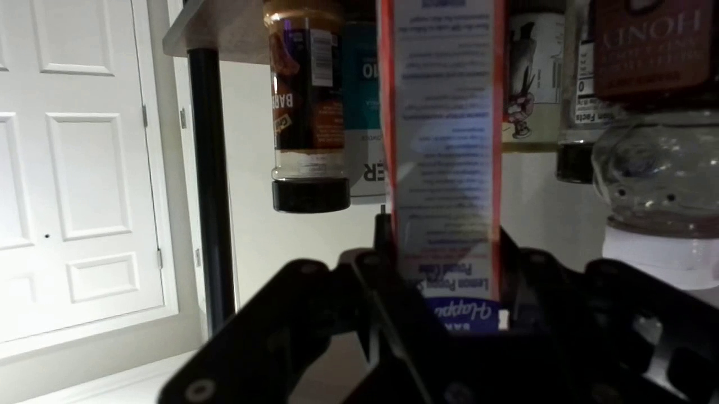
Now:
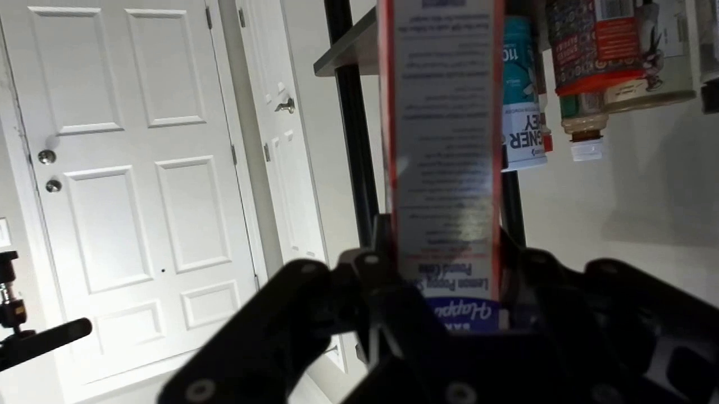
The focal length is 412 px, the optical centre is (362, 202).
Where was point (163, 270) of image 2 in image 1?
[47, 236]
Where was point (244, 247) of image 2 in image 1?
[148, 218]
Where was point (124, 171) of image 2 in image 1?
[6, 119]
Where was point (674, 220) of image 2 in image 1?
hidden
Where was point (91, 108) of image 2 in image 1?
out of view
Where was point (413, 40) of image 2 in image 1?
moved
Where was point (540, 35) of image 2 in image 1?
hidden
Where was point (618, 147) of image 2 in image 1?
[507, 176]
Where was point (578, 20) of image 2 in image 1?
hidden
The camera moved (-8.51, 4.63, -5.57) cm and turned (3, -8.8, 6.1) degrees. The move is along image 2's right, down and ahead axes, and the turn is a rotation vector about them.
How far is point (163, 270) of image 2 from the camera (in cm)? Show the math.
Match in image 1: (47, 236)
Lens distortion: small
Without the rotation = (47, 236) rotated by (-3, 8.8, -6.1) degrees = (141, 281)
Parallax in x = 141 - 163 = -22 px
Pixels from centre = 141 - 362 = -221 px
Depth = (focal length * move right - pixels from centre * move ahead) / parallax = (412 * (-8.51) - (-221) * (-5.57)) / (-22) = (-3506.12 - 1230.97) / (-22) = -4737.09 / (-22) = 215.3 cm
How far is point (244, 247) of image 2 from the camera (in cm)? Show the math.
Match in image 1: (148, 218)
Lens distortion: small
Without the rotation = (148, 218) rotated by (-3, 8.8, -6.1) degrees = (226, 256)
Parallax in x = 226 - 244 = -18 px
Pixels from centre = 226 - 362 = -136 px
Depth = (focal length * move right - pixels from centre * move ahead) / parallax = (412 * (-8.51) - (-136) * (-5.57)) / (-18) = (-3506.12 - 757.52) / (-18) = -4263.64 / (-18) = 236.9 cm
